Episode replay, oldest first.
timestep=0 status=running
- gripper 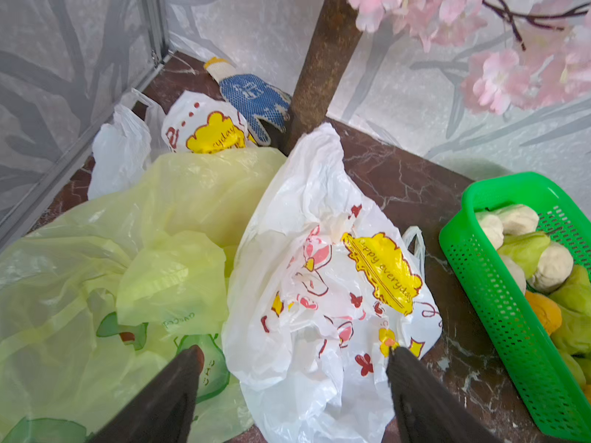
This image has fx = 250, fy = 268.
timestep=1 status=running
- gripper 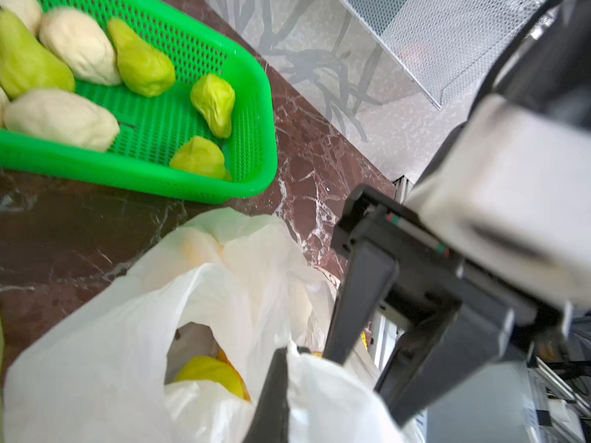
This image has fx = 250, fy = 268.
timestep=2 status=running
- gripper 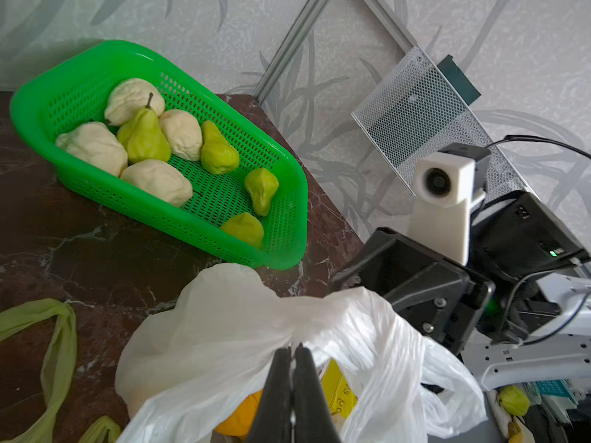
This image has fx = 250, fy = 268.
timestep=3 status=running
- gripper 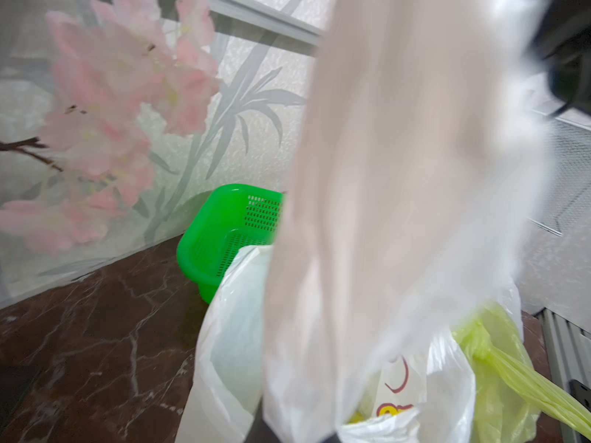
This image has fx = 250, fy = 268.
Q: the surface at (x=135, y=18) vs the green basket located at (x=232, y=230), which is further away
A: the green basket located at (x=232, y=230)
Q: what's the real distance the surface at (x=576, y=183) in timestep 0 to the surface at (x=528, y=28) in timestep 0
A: around 52.3 cm
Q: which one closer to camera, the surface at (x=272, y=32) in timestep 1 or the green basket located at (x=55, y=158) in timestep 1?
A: the green basket located at (x=55, y=158) in timestep 1
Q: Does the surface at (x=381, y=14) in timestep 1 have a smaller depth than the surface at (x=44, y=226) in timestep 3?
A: no
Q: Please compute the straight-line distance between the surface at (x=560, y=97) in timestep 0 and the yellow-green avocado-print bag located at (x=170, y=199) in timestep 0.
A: around 33.9 cm
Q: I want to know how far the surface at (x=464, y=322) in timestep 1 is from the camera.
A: around 9.8 cm
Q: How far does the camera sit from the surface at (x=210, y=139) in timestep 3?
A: around 50.6 cm
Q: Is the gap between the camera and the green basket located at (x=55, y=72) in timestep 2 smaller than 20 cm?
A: no
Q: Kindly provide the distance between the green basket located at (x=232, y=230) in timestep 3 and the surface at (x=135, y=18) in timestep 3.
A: around 42.9 cm
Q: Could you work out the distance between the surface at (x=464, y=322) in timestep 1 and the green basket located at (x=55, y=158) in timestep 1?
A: around 30.6 cm
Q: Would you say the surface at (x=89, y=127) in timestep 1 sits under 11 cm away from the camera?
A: no
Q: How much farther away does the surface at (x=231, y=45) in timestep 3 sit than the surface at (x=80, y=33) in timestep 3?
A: around 31.6 cm
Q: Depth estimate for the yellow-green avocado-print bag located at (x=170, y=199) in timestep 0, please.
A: around 20.6 cm
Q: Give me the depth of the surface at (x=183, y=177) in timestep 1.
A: around 26.0 cm
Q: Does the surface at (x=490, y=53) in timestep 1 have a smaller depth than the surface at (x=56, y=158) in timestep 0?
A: no
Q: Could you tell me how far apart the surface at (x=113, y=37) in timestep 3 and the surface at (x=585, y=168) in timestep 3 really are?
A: around 79.1 cm
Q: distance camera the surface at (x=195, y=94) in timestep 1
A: around 38.4 cm
